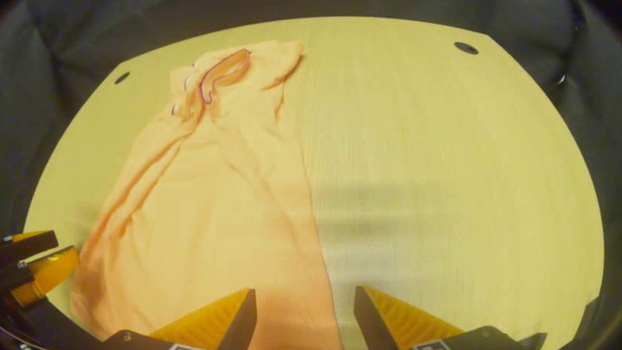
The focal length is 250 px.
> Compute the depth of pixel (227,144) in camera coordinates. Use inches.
10.2 inches
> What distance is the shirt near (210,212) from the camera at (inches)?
8.3 inches
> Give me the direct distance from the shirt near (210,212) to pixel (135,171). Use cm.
12.8 centimetres
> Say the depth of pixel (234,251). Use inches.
7.4 inches
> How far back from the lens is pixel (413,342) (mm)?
72 millimetres
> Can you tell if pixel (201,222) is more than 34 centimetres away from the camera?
No
